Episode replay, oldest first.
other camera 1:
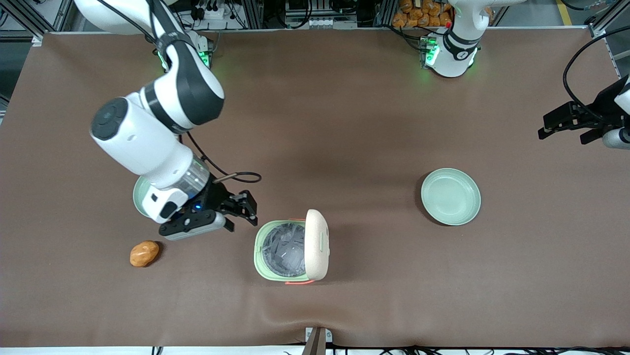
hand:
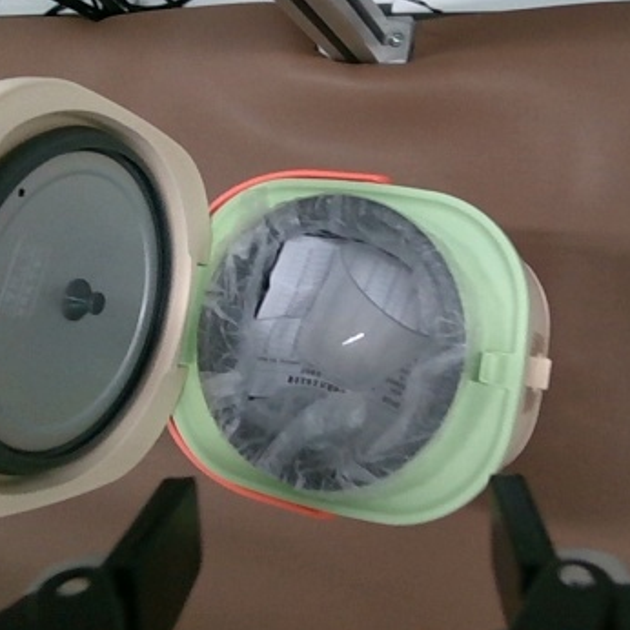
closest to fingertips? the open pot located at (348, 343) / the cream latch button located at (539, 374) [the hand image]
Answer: Should be the open pot.
